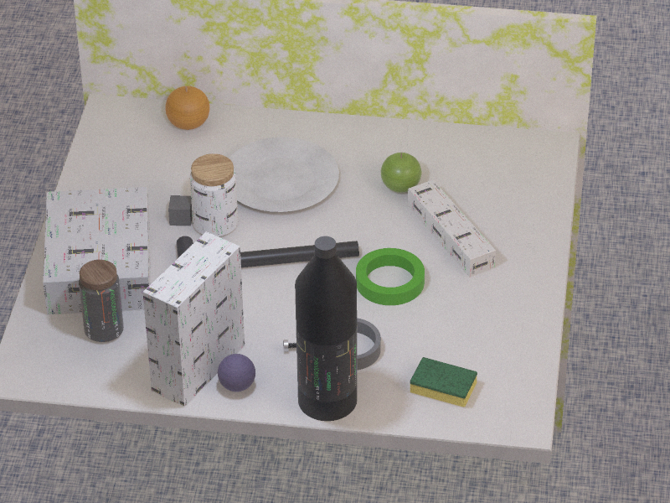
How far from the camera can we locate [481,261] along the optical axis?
3530 mm

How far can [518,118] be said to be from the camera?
3.805 m

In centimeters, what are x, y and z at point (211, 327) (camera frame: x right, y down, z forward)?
(-18.2, 11.2, 331.1)

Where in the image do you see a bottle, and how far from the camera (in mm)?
(326, 334), 3191 mm

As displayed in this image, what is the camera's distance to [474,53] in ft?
12.227

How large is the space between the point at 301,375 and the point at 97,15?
84.5 cm

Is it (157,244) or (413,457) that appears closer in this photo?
(157,244)

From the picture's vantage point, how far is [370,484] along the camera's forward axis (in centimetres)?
419.8

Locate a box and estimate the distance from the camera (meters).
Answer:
[451,228], 3.569 meters

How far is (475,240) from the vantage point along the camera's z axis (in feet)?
11.640

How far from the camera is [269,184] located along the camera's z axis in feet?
12.159

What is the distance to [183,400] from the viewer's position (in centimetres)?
332.2

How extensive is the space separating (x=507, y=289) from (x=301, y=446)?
880mm

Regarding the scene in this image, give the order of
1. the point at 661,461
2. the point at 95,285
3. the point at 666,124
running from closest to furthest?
the point at 95,285
the point at 661,461
the point at 666,124

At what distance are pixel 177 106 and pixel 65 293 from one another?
1.538 ft

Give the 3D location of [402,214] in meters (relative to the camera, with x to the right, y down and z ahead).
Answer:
(0.110, -0.061, 3.655)

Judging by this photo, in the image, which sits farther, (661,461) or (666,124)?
(666,124)

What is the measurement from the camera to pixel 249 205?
365.0cm

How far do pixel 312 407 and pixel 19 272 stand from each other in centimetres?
149.2
